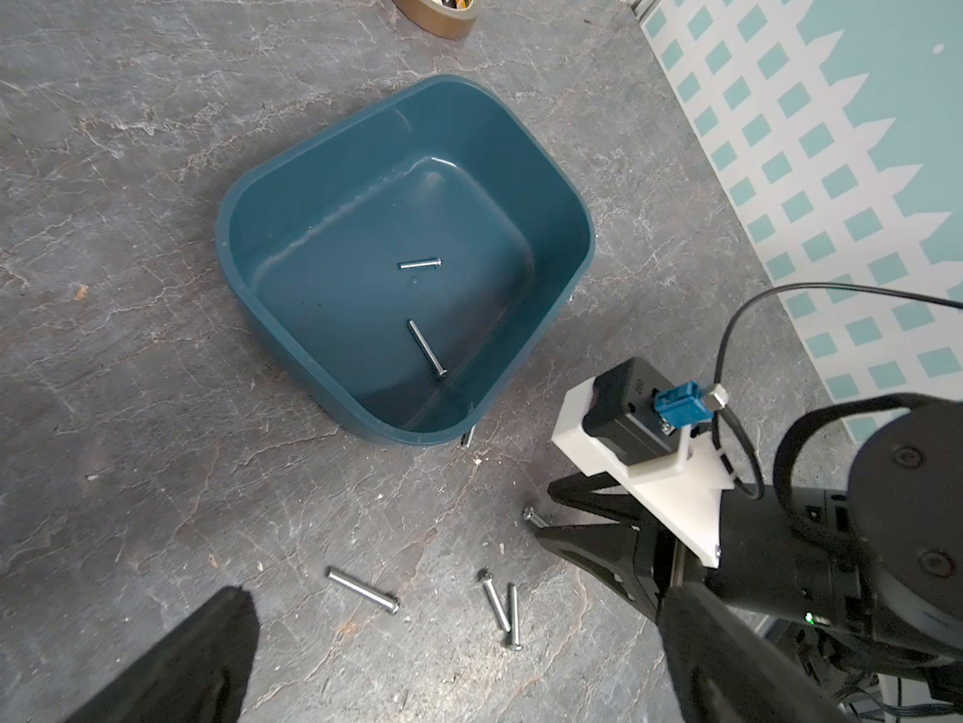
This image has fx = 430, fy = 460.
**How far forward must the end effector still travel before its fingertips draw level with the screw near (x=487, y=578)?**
About 11.8 cm, forward only.

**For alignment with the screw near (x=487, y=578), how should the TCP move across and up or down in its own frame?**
It's 2.2 cm right and 13.7 cm down in the gripper's frame.

